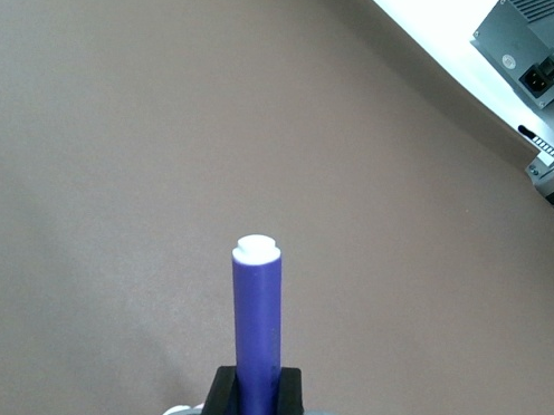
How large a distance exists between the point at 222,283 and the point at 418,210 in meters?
0.177

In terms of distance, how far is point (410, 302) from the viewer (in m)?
0.321

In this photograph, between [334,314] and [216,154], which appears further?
[216,154]

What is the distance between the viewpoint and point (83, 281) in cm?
27.7

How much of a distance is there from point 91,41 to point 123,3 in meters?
0.055

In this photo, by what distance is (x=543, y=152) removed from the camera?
42.4 centimetres

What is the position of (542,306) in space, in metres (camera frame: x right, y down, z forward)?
(0.218, 0.081, 0.345)

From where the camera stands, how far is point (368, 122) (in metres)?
0.397

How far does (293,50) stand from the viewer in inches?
16.44

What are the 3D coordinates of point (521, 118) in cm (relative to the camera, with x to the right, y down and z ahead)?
(26.0, -9.4, 45.9)

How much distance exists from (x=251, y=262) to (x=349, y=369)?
0.623ft

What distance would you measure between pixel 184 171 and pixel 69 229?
90 mm

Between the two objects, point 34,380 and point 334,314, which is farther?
point 334,314

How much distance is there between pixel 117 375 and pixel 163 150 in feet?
0.545

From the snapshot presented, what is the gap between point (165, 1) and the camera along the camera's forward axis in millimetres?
411

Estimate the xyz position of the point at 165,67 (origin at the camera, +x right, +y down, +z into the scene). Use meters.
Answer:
(-0.094, -0.118, 0.374)

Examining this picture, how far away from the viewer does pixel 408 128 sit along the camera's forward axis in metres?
0.404

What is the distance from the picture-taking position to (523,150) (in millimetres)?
422

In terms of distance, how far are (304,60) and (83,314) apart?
291mm

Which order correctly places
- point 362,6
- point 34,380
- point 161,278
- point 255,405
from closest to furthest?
point 255,405
point 34,380
point 161,278
point 362,6

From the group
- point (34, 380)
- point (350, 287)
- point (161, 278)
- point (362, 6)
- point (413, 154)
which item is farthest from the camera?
point (362, 6)

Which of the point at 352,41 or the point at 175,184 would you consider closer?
the point at 175,184

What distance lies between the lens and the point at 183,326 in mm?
278
